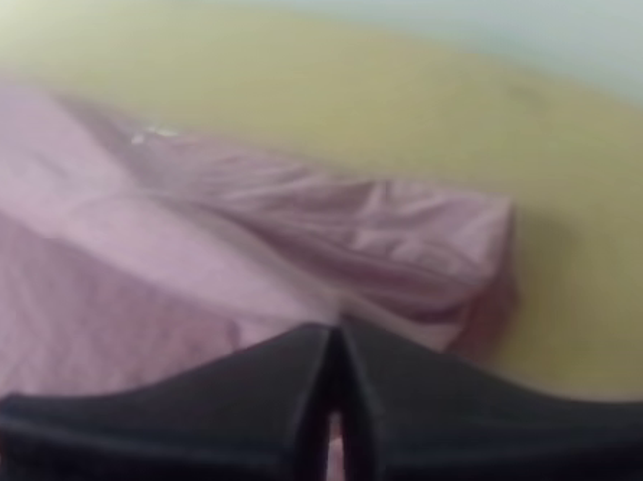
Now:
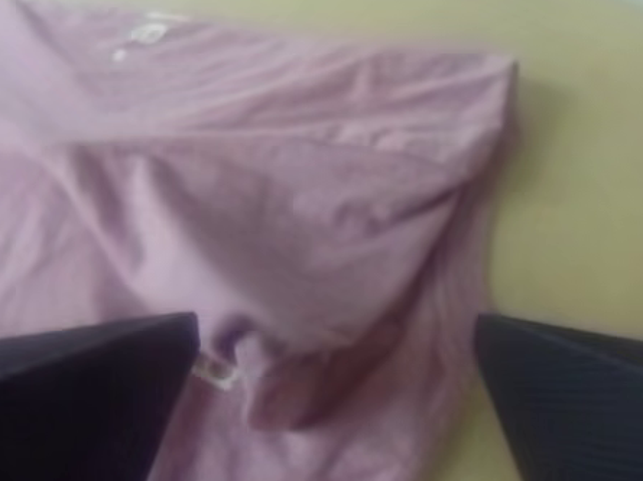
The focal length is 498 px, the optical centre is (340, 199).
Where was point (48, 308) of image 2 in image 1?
hidden
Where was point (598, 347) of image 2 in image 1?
on the gripper
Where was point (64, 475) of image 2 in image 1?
on the gripper
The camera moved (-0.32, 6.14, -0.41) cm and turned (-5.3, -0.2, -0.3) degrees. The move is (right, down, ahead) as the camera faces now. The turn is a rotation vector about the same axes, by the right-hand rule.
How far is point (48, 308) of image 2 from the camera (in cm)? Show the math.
Match in image 1: hidden, so can't triangulate
Depth ≈ 16.5 cm
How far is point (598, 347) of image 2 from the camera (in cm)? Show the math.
Match in image 1: it moves with the camera, so can't triangulate
Depth ≈ 6.8 cm
